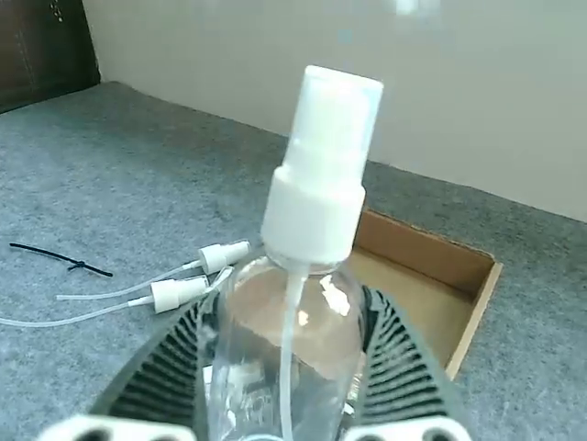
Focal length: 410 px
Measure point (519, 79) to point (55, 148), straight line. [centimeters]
approximately 52.9 cm
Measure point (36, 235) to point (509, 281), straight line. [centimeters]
approximately 42.1 cm
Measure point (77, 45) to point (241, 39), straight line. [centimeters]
approximately 30.8 cm
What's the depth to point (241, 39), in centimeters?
approximately 52.7 cm
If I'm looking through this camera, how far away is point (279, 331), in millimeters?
approximately 102 mm
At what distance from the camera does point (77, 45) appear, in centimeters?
approximately 65.3 cm
